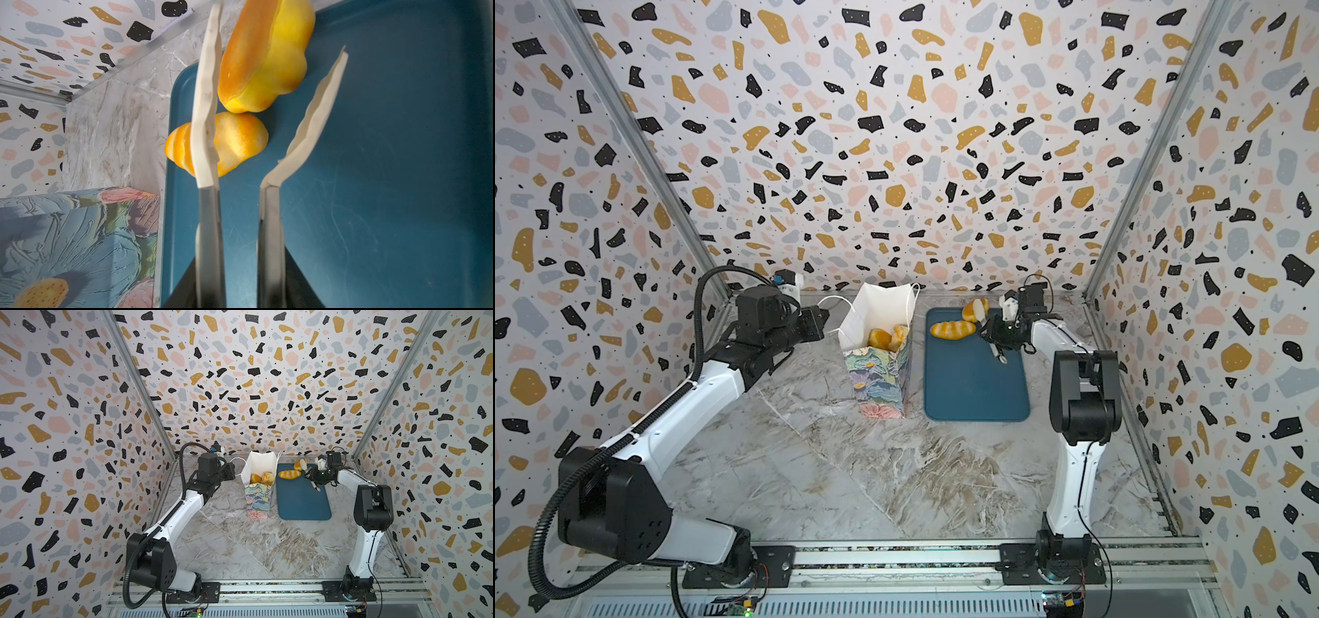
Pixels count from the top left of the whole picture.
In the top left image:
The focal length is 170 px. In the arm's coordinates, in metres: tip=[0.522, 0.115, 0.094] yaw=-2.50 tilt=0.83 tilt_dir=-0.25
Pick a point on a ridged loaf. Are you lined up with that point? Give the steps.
Ridged loaf: pixel (240, 144)
Going straight down, the gripper lands at: (283, 225)
Offset right in the picture ≈ -0.022 m
Offset up in the picture ≈ 0.063 m
Picture right, in the arm's axes = (cos(yaw), sin(yaw)) = (cos(-2.50), sin(-2.50)) = (-0.801, -0.598)
Picture up, in the arm's axes = (-sin(yaw), cos(yaw)) = (0.598, -0.801)
Move = offset right · picture right + offset up · picture up = -0.022 · (-0.801, -0.598) + 0.063 · (0.598, -0.801) = (0.055, -0.037) m
Goal = tip + move = (0.522, 0.115) + (0.055, -0.037) = (0.577, 0.078) m
Distance to move = √(0.055² + (-0.037)²) = 0.066 m
Lined up (within 0.02 m)? 0.066 ≥ 0.02, so no
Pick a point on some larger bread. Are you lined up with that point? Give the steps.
Larger bread: pixel (266, 53)
Going straight down, the gripper lands at: (283, 225)
Offset right in the picture ≈ 0.018 m, ignoring height (the point only appears left of the landing spot because of the viewpoint)
Offset up in the picture ≈ 0.105 m
Picture right, in the arm's axes = (cos(yaw), sin(yaw)) = (cos(-2.50), sin(-2.50)) = (-0.801, -0.598)
Picture up, in the arm's axes = (-sin(yaw), cos(yaw)) = (0.598, -0.801)
Move = offset right · picture right + offset up · picture up = 0.018 · (-0.801, -0.598) + 0.105 · (0.598, -0.801) = (0.048, -0.095) m
Goal = tip + move = (0.522, 0.115) + (0.048, -0.095) = (0.570, 0.020) m
Distance to move = √(0.048² + (-0.095)²) = 0.106 m
Lined up (within 0.02 m)? 0.106 ≥ 0.02, so no
